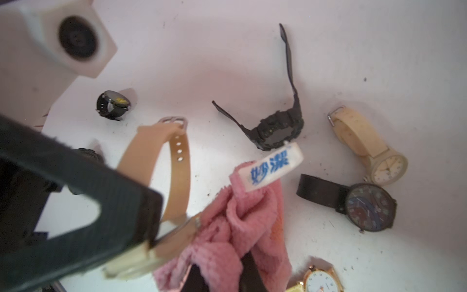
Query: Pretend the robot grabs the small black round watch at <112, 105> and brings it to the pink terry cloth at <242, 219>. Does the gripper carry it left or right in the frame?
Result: right
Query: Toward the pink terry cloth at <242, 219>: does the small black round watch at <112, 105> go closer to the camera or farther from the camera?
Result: closer
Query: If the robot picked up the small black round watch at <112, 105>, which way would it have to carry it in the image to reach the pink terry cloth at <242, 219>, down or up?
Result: down
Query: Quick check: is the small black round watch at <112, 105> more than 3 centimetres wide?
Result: yes
